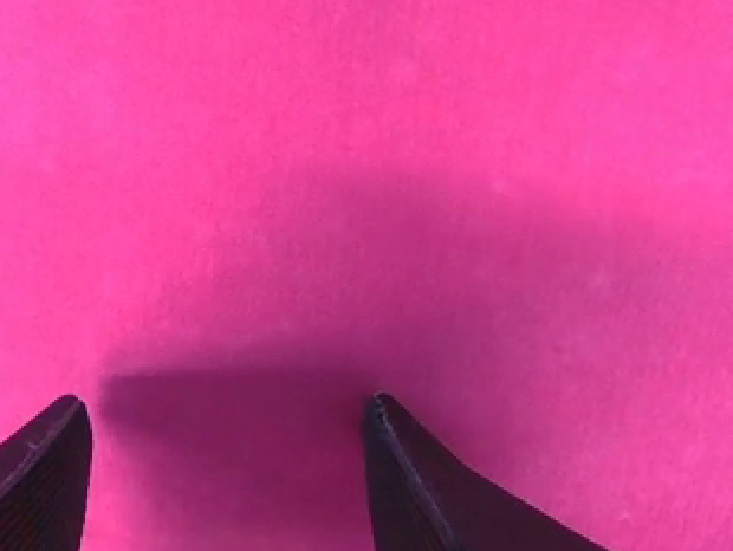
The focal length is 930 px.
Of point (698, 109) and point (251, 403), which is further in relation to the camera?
point (251, 403)

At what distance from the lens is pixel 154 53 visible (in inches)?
5.44

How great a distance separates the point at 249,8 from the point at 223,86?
0.040ft

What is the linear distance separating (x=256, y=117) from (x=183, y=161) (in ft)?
0.046

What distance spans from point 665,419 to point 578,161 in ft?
0.138

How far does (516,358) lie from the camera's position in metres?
0.146

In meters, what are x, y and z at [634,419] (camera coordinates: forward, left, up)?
(0.146, -0.040, -0.022)

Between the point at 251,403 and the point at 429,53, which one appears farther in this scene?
the point at 251,403

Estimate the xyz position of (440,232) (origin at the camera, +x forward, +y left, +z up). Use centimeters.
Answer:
(14.2, -1.1, 0.6)

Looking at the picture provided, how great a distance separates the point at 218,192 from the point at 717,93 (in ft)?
0.237

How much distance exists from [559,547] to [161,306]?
0.084 meters

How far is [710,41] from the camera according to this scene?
12.9cm

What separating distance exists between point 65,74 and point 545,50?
7.2 cm

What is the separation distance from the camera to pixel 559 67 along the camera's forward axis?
0.434ft

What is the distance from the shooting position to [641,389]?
144mm

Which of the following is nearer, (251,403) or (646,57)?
(646,57)

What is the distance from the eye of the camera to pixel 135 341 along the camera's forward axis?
154 mm

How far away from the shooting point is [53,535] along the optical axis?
0.392 ft

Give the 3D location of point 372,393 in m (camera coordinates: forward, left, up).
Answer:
(0.151, -0.001, -0.019)

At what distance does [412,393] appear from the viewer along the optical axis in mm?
150

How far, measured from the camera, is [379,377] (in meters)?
0.150
